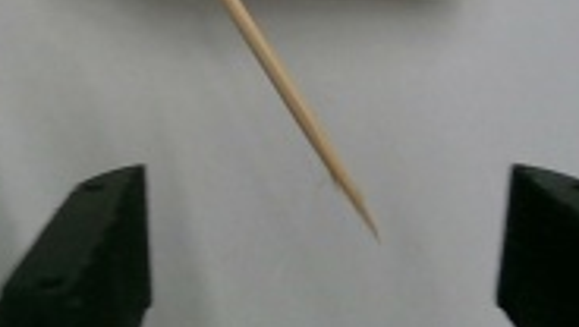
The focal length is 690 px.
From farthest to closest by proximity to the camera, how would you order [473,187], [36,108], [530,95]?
1. [530,95]
2. [473,187]
3. [36,108]

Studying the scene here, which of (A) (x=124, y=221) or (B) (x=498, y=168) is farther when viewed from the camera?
(B) (x=498, y=168)

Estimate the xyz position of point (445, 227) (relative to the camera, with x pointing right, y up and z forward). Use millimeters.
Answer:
(45, -19, 200)

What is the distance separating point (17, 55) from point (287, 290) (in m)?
0.080

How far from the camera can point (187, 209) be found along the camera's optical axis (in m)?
0.151

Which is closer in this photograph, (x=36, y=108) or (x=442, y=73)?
(x=36, y=108)

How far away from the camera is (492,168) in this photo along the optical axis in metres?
0.221

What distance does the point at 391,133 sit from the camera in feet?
0.645

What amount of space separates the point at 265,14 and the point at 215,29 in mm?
17

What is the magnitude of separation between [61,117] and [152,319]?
0.149 feet

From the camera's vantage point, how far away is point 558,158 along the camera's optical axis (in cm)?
24.5

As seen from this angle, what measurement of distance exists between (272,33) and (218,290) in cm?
6.9

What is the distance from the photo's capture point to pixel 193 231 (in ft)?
0.493

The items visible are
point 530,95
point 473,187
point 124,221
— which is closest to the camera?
point 124,221

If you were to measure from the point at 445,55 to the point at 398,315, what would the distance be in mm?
87

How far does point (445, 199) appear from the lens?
204 mm

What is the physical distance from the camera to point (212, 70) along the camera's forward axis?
0.164m

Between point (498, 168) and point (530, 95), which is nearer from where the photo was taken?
point (498, 168)

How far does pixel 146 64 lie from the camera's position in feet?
0.505

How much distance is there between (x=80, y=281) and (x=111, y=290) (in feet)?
0.038

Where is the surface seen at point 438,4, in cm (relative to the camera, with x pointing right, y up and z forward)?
(4.9, 5.2, 22.5)

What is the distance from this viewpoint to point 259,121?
169 millimetres

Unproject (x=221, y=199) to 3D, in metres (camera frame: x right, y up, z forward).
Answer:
(-0.016, -0.008, 0.157)
